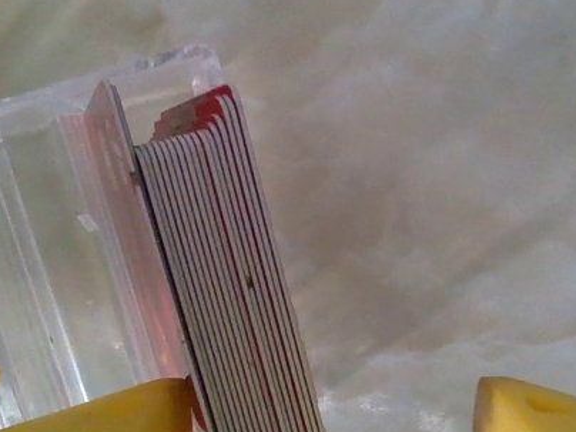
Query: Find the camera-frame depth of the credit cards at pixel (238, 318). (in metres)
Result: The distance from the camera to the credit cards at pixel (238, 318) is 0.080 m.
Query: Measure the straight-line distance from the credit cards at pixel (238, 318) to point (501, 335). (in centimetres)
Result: The vector from the credit cards at pixel (238, 318) to point (501, 335) has a length of 10.5 cm.
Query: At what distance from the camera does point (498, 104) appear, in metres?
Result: From the lens, point (498, 104) is about 0.144 m away.
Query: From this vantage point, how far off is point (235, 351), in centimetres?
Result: From where the picture was taken, point (235, 351) is about 8.1 cm away.
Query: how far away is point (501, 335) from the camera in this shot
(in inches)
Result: Relative to the camera, point (501, 335) sits at a depth of 6.2 in.
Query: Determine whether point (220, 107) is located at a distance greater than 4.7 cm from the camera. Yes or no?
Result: yes
